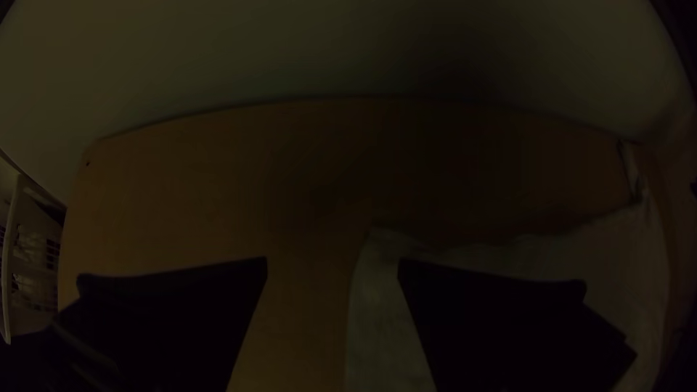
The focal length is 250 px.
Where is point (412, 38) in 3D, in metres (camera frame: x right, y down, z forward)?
(0.062, -0.125, 0.160)

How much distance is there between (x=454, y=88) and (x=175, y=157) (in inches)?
10.55

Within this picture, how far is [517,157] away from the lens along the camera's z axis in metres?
0.182

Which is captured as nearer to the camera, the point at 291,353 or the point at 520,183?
the point at 291,353

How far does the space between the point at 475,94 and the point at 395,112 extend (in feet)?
0.341

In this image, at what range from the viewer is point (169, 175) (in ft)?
0.585

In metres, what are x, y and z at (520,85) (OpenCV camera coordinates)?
(0.204, -0.124, 0.194)

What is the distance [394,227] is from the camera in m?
0.159

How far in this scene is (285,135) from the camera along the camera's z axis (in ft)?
0.621

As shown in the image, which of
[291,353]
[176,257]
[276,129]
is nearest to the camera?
[291,353]

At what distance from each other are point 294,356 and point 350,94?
0.214 metres

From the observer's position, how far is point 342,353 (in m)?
0.129

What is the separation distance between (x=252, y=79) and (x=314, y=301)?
0.592 feet

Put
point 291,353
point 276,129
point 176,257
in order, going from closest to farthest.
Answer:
1. point 291,353
2. point 176,257
3. point 276,129

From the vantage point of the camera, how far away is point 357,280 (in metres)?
0.145

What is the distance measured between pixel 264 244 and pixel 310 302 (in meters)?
0.047

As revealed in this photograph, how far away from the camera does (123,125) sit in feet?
0.653

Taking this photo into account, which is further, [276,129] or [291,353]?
[276,129]

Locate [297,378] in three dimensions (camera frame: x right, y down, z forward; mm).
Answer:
(-21, 109, 122)

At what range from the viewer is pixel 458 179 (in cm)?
17.2

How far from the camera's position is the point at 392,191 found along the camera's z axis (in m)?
0.169

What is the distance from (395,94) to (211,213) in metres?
0.189

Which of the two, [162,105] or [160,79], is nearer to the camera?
[160,79]
